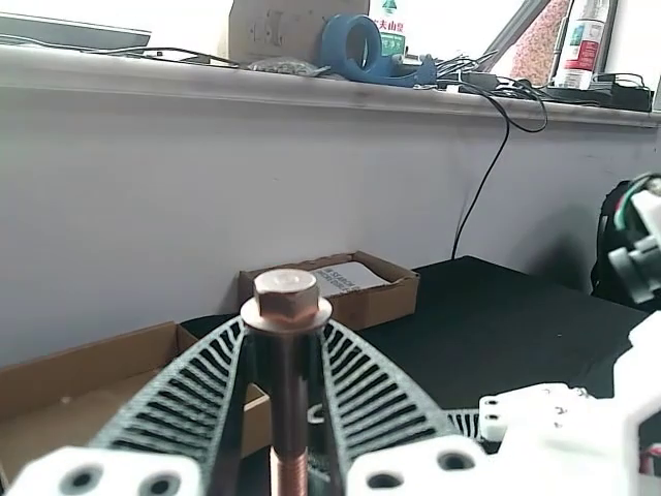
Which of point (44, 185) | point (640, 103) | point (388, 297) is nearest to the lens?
point (44, 185)

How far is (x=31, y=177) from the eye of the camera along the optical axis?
15.59 inches

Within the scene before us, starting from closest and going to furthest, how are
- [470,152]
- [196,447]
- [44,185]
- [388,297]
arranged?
1. [196,447]
2. [44,185]
3. [388,297]
4. [470,152]

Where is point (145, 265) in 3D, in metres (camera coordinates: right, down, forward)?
(-0.180, 0.023, 0.483)

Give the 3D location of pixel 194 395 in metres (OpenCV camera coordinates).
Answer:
(-0.025, 0.031, 0.094)

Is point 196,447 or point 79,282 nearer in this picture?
point 196,447

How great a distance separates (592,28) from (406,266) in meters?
0.68

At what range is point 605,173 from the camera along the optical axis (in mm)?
1179

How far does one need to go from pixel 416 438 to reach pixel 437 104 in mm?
631

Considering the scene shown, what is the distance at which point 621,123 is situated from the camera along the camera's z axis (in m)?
1.06

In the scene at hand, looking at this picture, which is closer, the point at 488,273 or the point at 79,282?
the point at 79,282

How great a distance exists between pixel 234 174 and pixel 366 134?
209mm

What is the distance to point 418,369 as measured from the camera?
0.51 m

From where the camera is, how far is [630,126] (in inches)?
47.12

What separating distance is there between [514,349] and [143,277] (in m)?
0.45

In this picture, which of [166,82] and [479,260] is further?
[479,260]

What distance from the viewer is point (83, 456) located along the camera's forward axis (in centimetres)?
7.4

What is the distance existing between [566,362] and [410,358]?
0.20 m

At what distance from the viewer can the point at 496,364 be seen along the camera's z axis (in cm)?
54.5

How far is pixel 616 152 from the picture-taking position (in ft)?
3.88

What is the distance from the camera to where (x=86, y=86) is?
15.22 inches

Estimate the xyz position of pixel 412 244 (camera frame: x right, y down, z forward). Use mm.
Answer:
(153, 3, 777)
